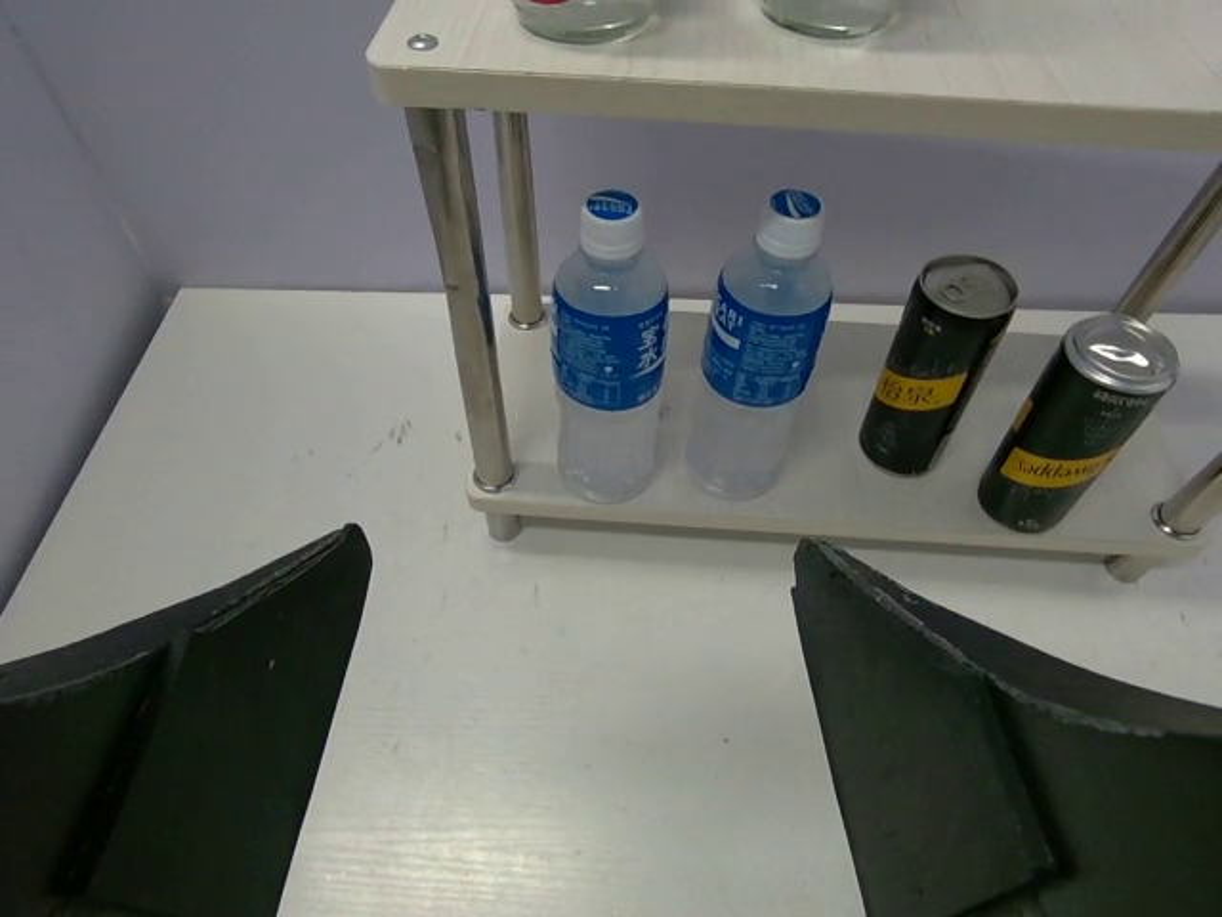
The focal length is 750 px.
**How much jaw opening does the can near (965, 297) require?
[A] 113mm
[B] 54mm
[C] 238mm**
B

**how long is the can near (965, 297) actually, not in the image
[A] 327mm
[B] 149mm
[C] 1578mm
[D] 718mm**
B

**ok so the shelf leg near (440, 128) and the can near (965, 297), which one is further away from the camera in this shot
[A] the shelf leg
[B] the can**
B

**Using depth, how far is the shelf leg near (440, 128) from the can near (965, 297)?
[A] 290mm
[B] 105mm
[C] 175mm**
A

